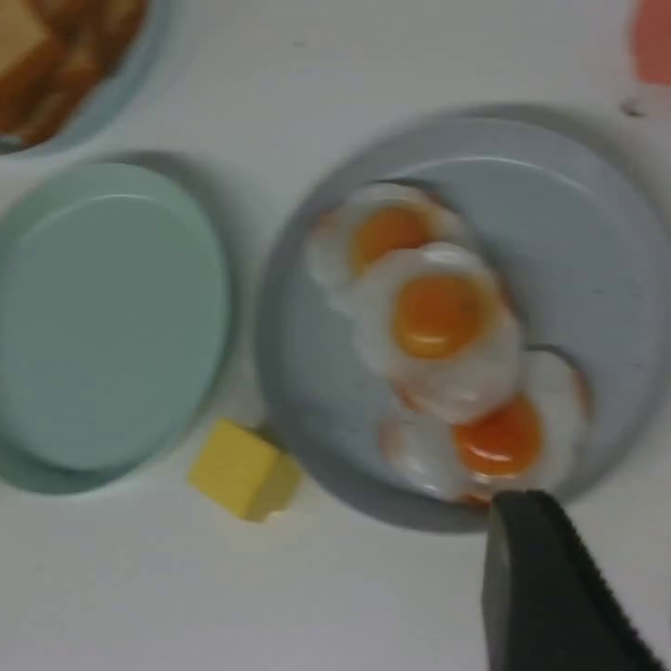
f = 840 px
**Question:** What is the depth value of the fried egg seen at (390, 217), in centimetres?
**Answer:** approximately 40 cm

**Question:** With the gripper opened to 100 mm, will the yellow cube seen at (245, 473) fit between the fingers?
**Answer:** yes

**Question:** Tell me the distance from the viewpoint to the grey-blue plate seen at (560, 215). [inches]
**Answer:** approximately 15 in

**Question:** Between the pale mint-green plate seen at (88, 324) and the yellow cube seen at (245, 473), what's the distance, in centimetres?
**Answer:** approximately 15 cm

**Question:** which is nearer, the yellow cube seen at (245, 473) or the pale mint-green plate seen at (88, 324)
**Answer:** the yellow cube

